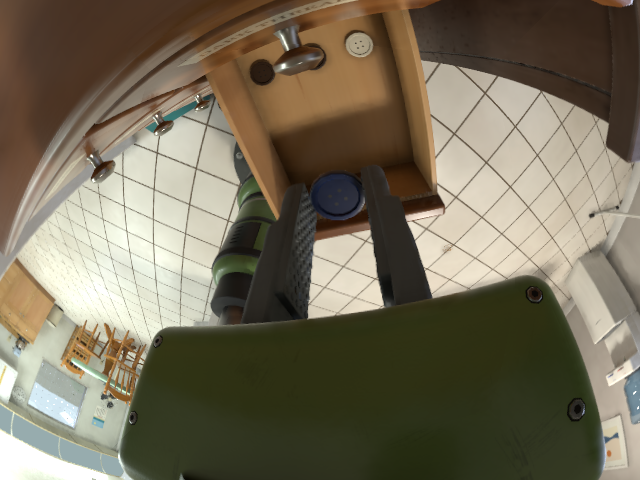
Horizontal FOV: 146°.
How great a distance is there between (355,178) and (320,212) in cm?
2.8

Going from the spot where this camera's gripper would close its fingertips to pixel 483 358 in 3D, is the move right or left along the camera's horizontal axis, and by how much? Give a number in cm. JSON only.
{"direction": "right", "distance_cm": 1.8}

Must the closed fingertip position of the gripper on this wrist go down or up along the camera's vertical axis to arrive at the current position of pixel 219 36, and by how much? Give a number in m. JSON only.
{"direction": "up", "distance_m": 0.041}

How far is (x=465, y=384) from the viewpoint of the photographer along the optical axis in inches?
1.21

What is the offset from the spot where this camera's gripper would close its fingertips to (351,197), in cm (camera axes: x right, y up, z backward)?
(0.7, -1.2, 1.2)

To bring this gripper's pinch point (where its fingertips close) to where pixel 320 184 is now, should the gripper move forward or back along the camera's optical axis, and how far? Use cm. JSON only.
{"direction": "back", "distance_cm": 1.8}

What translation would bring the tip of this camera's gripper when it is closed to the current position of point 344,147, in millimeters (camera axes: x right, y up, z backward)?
(21, 82, -158)

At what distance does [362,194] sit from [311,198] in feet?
0.09

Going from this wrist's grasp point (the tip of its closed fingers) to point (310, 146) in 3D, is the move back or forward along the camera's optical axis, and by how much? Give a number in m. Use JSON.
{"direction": "forward", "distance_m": 0.160}

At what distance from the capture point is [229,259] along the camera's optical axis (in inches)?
17.00

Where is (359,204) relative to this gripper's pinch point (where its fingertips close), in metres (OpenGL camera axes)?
(0.011, -0.016, 0.011)

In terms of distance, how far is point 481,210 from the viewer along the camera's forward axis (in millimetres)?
1003

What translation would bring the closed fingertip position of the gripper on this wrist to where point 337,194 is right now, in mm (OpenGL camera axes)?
(-1, -11, 12)

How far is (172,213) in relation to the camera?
3.643ft

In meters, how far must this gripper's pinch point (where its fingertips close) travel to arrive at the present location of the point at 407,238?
0.08

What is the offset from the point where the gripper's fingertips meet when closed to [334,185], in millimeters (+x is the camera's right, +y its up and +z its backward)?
(-2, -7, 16)

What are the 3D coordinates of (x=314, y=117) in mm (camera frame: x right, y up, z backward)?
(-7, 147, -275)

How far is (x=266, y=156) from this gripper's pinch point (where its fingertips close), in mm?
163

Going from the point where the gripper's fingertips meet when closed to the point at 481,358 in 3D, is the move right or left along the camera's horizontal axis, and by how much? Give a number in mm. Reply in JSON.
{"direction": "right", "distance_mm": 17}

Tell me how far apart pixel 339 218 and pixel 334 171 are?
0.03 metres
